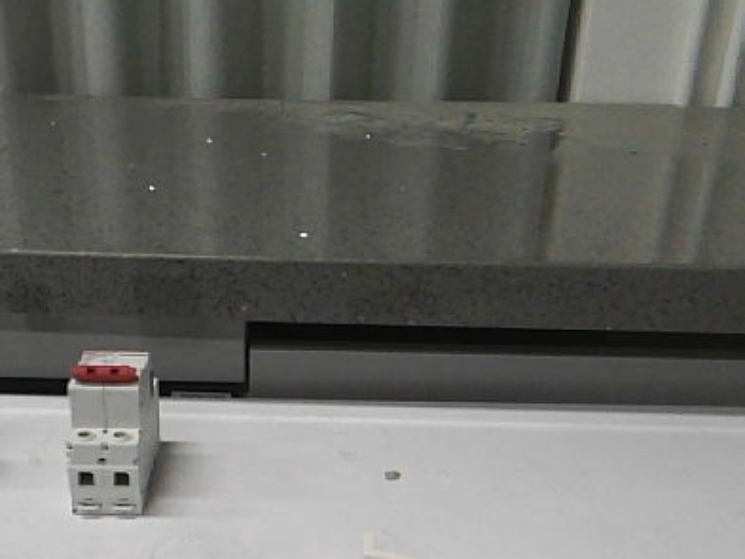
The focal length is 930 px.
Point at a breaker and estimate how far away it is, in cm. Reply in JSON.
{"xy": [110, 389], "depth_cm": 45.4}
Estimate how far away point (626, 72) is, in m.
1.036
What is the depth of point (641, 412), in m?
0.579
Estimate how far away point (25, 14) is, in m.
1.041
